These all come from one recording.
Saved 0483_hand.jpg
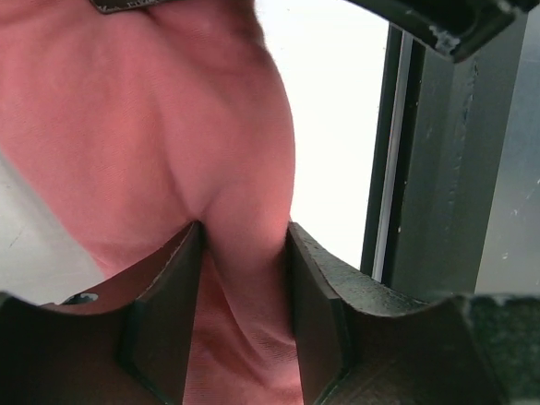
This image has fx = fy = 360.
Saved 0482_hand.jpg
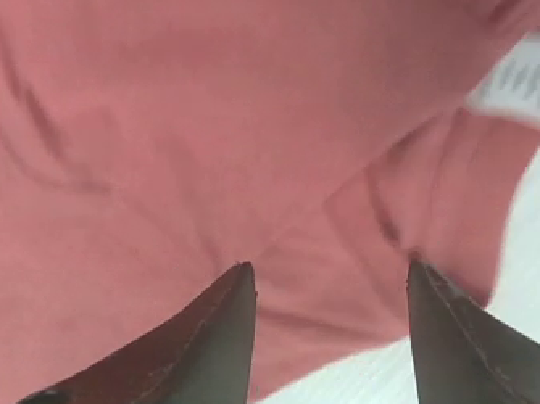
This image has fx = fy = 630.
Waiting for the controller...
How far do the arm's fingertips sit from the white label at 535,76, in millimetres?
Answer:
Roughly 89 millimeters.
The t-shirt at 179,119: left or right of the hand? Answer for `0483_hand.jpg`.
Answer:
Left.
